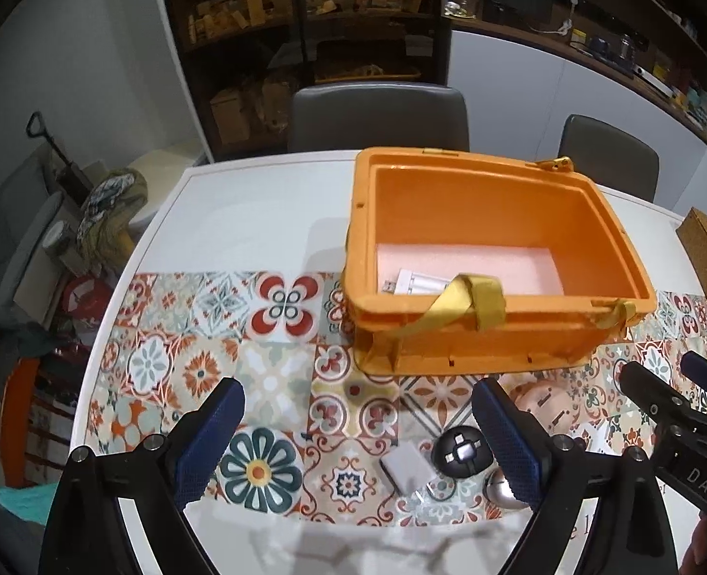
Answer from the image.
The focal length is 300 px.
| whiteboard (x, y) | not in this picture |
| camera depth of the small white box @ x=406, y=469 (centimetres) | 22.9 |
